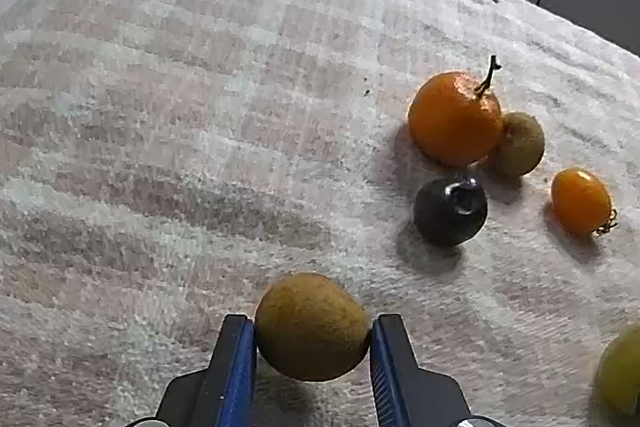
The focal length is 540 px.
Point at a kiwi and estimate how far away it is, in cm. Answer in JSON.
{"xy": [311, 327], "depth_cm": 11.6}
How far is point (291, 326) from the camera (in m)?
0.117
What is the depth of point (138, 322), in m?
0.130
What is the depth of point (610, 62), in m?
0.350
